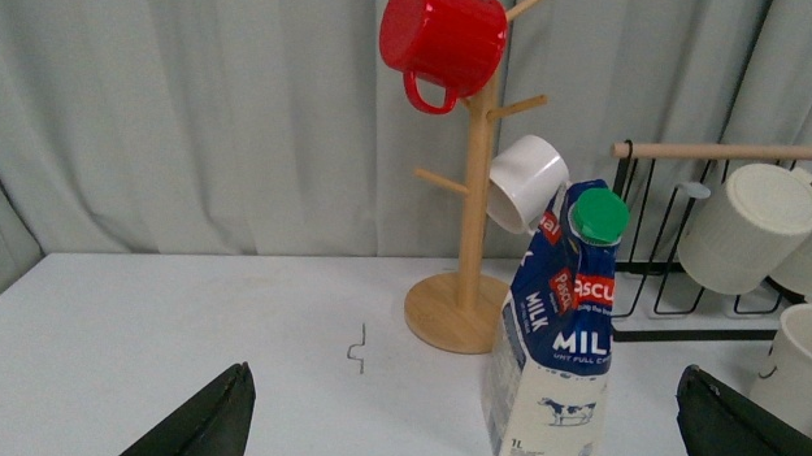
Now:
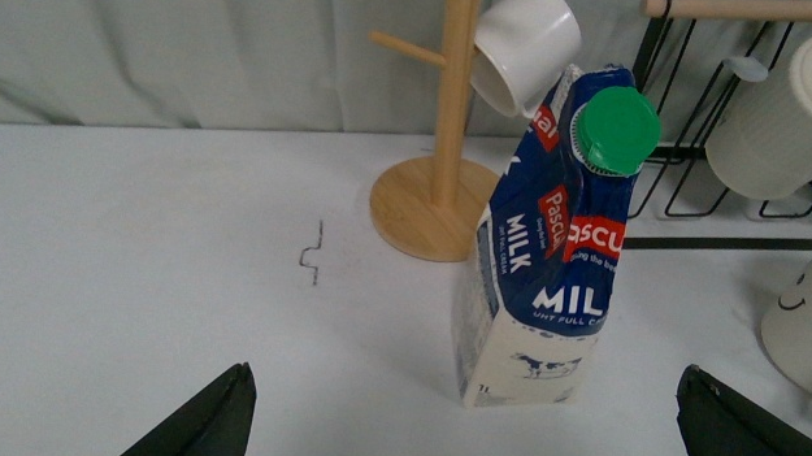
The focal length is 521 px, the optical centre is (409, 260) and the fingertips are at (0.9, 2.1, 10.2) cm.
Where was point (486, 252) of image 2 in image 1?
[511, 323]
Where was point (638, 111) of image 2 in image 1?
[612, 201]
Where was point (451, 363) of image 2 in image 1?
[484, 433]
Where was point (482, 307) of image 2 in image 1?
[511, 366]
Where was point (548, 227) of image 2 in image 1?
[558, 298]
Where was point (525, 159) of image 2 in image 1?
[536, 252]
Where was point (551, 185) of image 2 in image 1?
[557, 268]
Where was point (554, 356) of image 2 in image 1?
[573, 398]
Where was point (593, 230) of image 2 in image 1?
[591, 287]
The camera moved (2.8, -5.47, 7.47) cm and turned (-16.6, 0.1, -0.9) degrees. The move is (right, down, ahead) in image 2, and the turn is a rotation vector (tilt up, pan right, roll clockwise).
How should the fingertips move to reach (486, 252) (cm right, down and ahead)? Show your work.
In image 1: (511, 323)
Lens distortion: small
Without the rotation = (511, 323) rotated by (16.6, -0.1, 0.9) degrees = (511, 173)
Shift in y = 173 - 252 = -79 px
Pixels from centre = 173 - 260 = -87 px
Depth = (focal length * move down - pixels from centre * move ahead) / shift = (521 * (-5.47) - (-87) * 7.47) / (-79) = (-2849.87 - (-649.89)) / (-79) = -2199.98 / (-79) = 27.8 cm
Right of the camera = (x - centre x) * depth / focal length = (486 - 409) * 27.8 / 521 = 4.1 cm
Down from the camera = (y - centre y) * depth / focal length = (252 - 260) * 27.8 / 521 = -0.4 cm
Offset = (right, down, depth) - fingertips = (4.1, -0.4, 27.8) - (0.9, 2.1, 10.2) = (3.2, -2.5, 17.6) cm
Between the fingers? no
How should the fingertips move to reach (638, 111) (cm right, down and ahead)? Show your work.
In image 1: (612, 201)
Lens distortion: small
Without the rotation = (612, 201) rotated by (16.6, -0.1, 0.9) degrees = (629, 42)
Shift in y = 42 - 111 = -69 px
Pixels from centre = 42 - 260 = -218 px
Depth = (focal length * move down - pixels from centre * move ahead) / shift = (521 * (-5.47) - (-218) * 7.47) / (-69) = (-2849.87 - (-1628.46)) / (-69) = -1221.41 / (-69) = 17.7 cm
Right of the camera = (x - centre x) * depth / focal length = (638 - 409) * 17.7 / 521 = 7.8 cm
Down from the camera = (y - centre y) * depth / focal length = (111 - 260) * 17.7 / 521 = -5.1 cm
Offset = (right, down, depth) - fingertips = (7.8, -5.1, 17.7) - (0.9, 2.1, 10.2) = (6.9, -7.2, 7.5) cm
Between the fingers? no
